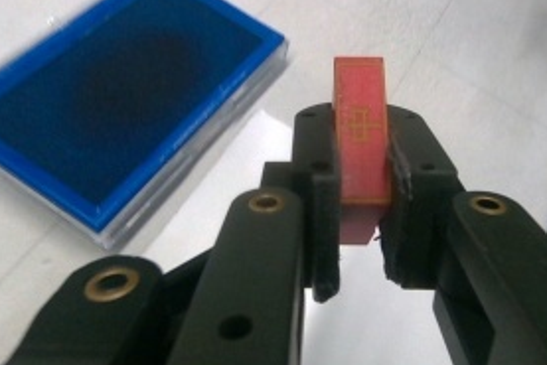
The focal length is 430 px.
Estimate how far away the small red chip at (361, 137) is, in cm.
11.0
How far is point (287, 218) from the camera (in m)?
0.075
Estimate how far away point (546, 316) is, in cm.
5.5
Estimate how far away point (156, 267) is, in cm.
6.6
